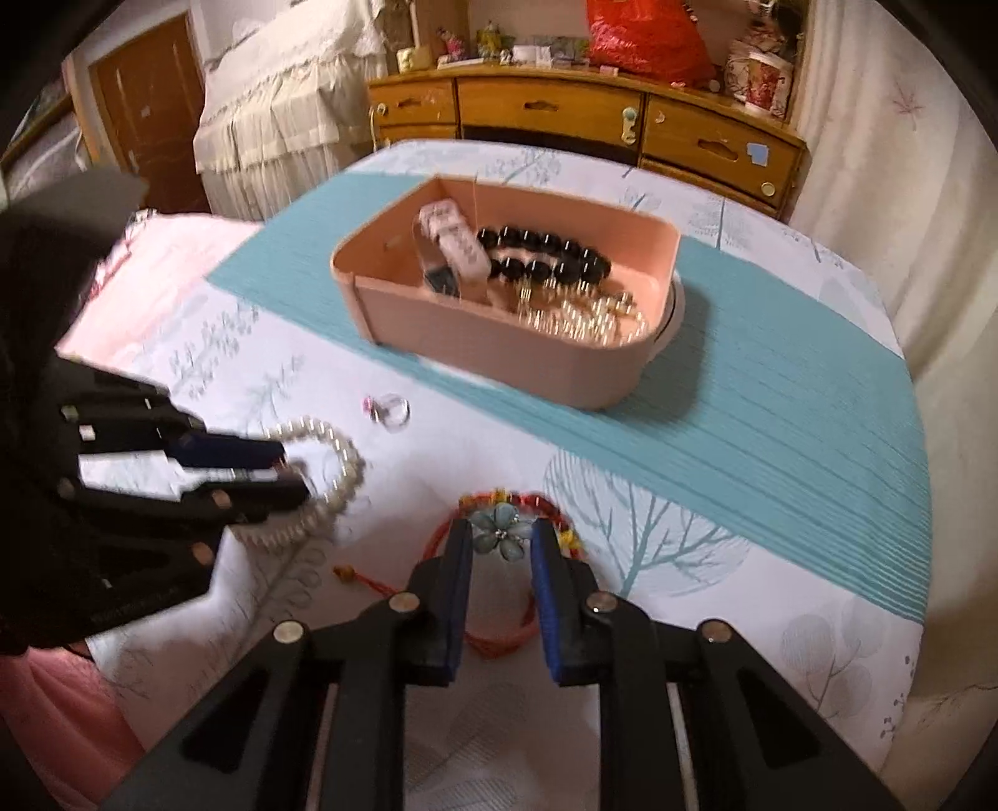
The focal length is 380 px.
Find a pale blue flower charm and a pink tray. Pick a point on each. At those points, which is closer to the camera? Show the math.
Pale blue flower charm: pixel (500, 528), depth ~ 14.4 cm
Pink tray: pixel (375, 266), depth ~ 21.7 cm
Compare the depths: 14.4 < 21.7
Closer to the camera: pale blue flower charm
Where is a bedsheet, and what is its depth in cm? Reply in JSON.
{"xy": [237, 364], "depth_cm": 21.5}
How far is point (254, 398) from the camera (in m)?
0.198
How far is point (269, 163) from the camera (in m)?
1.060
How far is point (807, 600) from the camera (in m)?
0.121
